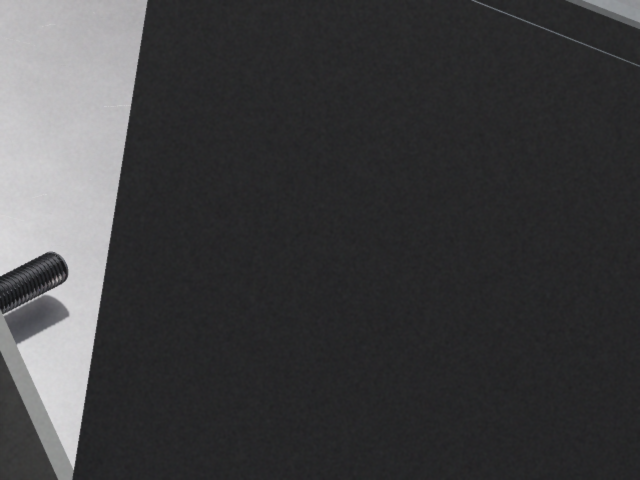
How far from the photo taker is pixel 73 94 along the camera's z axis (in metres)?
1.50

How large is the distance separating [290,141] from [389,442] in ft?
0.25

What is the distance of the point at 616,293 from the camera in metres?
0.66

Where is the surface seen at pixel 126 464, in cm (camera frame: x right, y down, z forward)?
(-4.9, 5.7, 75.2)

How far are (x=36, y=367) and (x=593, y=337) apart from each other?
0.64m

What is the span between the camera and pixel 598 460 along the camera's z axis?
679 mm

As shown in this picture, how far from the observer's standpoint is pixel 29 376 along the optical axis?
1.05m

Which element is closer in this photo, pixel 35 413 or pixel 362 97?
pixel 362 97

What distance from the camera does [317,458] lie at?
0.72 meters

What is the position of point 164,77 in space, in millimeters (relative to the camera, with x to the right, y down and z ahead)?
(-37, -39, 703)

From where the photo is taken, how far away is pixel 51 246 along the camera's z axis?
1368mm

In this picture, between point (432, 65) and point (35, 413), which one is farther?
point (35, 413)

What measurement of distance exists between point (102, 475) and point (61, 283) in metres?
0.57

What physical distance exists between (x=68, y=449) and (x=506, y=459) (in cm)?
55.6

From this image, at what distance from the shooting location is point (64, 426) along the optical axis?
4.071 ft

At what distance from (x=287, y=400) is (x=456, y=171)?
8.2 centimetres

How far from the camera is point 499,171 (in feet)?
2.18

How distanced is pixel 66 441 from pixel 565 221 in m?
0.60

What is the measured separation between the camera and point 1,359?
41.64 inches

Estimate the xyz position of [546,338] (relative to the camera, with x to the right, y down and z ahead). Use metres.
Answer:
(0.052, 0.022, 0.674)
